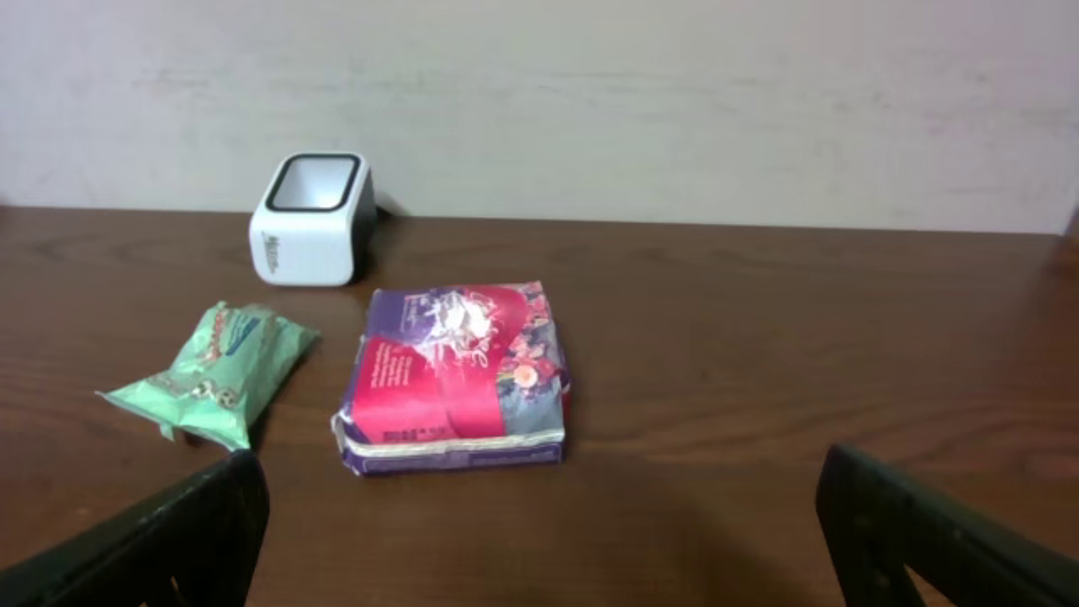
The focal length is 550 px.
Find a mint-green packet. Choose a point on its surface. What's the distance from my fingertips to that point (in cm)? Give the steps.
Where the fingertips would meet: pixel (533, 502), depth ≈ 9.5 cm
Mint-green packet: pixel (204, 397), depth ≈ 31.0 cm
Forward = object depth − fingertip depth = 31.0 − 9.5 = 21.5 cm
Right of the fingertips ≈ -18.8 cm
Down from the fingertips ≈ 2.0 cm
Distance = √(forward² + right² + down²) = √(21.5² + (-18.8)² + 2.0²) = 28.6 cm
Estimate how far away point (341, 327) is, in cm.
42.8
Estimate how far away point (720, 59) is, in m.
0.521
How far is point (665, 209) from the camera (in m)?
0.603
